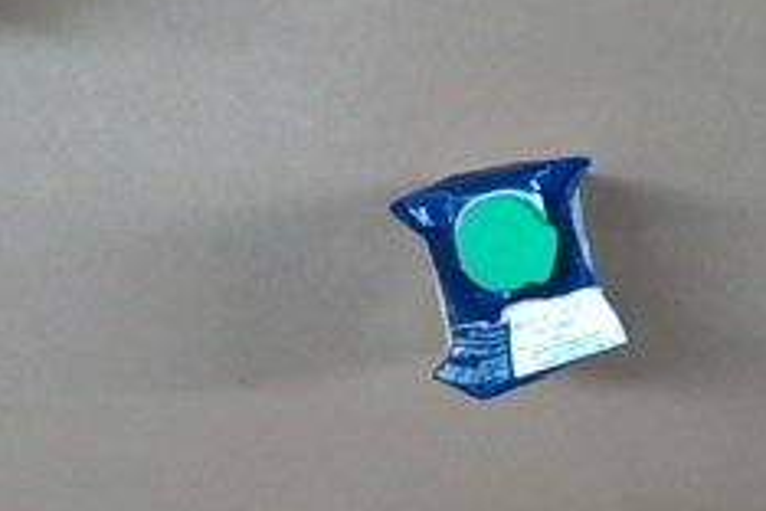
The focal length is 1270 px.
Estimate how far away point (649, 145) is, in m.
0.607
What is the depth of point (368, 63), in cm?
60.4
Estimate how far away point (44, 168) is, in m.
0.614
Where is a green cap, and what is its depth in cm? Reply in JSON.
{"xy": [505, 234], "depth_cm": 41.0}
